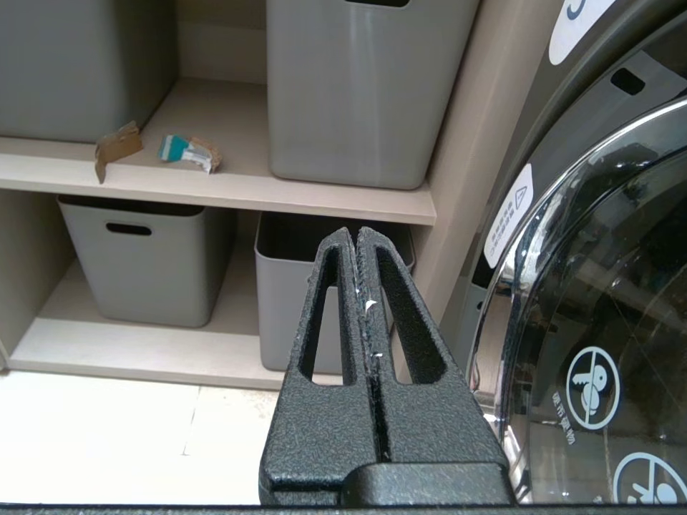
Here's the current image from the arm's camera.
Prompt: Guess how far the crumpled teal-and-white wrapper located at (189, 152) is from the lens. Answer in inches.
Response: ~28.3 in

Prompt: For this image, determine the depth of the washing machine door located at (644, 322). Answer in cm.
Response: ~29.0 cm

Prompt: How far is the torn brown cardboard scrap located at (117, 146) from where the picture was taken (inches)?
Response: ~27.5 in

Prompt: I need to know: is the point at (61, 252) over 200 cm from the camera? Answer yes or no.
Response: no

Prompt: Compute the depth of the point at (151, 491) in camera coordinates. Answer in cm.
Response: ~75.4 cm

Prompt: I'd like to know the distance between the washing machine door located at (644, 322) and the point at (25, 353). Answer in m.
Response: ~1.021 m

